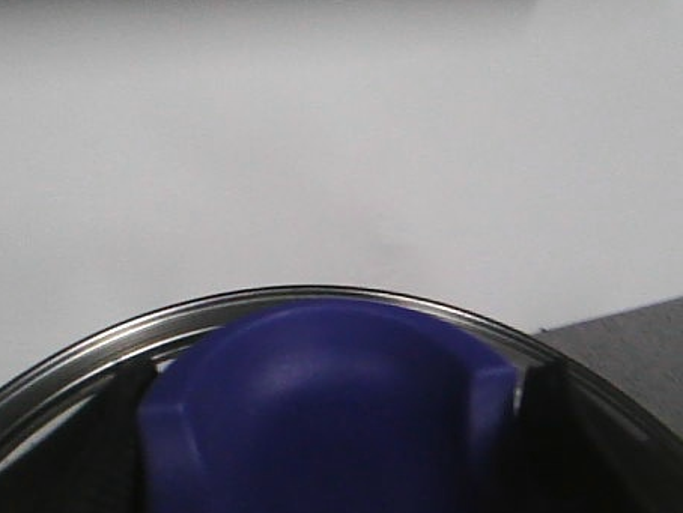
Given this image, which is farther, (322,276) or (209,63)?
(322,276)

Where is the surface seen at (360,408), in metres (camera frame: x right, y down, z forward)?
(0.003, 0.023, 0.114)

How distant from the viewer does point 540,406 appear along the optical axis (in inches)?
4.14

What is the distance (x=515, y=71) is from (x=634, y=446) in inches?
14.43

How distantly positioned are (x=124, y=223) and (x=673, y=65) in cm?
35.4

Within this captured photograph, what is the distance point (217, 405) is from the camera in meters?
0.106

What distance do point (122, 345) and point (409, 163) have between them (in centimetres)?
28.4

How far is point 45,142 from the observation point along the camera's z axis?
339 mm

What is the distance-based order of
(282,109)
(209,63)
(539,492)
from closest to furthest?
(539,492), (209,63), (282,109)

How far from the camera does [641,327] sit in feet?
1.854

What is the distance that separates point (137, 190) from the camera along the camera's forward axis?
1.211 feet

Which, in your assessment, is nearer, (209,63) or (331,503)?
(331,503)

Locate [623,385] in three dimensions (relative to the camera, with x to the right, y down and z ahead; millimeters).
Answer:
(190, 87, 510)

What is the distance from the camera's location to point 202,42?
34.5cm

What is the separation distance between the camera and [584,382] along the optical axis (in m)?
0.183

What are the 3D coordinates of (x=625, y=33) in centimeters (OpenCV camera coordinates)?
(17.2, -13.5, 44.4)

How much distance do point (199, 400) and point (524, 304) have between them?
45.1 centimetres

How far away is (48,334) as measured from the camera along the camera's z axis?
1.278 feet

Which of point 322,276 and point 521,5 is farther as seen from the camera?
point 322,276

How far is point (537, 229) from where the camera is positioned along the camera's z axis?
1.631 feet

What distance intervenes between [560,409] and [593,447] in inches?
0.40

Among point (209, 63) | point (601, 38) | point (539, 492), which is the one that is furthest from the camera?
point (601, 38)

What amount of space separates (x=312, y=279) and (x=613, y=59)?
0.749 feet
